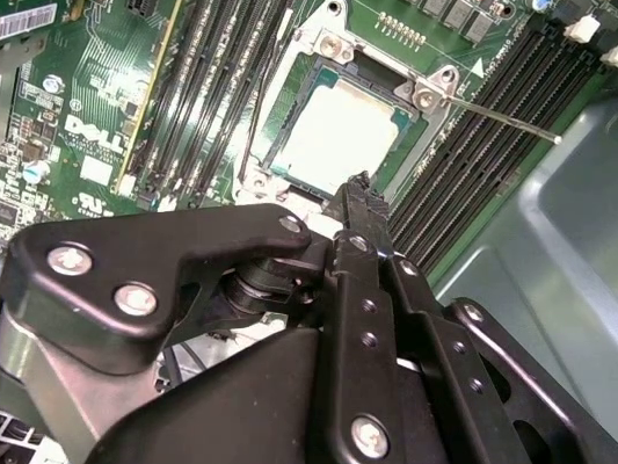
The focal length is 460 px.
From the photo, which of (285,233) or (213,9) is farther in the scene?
(213,9)

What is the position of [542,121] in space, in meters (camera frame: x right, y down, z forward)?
(0.104, -0.050, 0.202)

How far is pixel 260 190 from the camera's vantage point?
219mm

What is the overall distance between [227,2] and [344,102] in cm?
6.0

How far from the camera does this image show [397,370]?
79 mm

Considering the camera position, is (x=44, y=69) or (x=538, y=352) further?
(x=44, y=69)

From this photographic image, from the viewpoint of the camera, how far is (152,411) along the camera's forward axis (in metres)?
0.060

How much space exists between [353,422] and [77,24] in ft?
0.636

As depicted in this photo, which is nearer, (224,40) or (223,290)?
(223,290)

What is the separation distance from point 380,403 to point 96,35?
0.617ft

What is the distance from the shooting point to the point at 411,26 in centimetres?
18.6

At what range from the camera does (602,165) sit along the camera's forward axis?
7.40 inches

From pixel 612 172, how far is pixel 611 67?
0.139 feet

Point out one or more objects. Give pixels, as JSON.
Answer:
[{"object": "thin locking lever", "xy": [503, 120]}]

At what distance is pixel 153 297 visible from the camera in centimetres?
7.2

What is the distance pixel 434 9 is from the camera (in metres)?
0.177

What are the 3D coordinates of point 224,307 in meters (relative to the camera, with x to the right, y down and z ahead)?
(-0.020, 0.018, 0.108)

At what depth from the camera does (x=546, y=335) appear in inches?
6.85
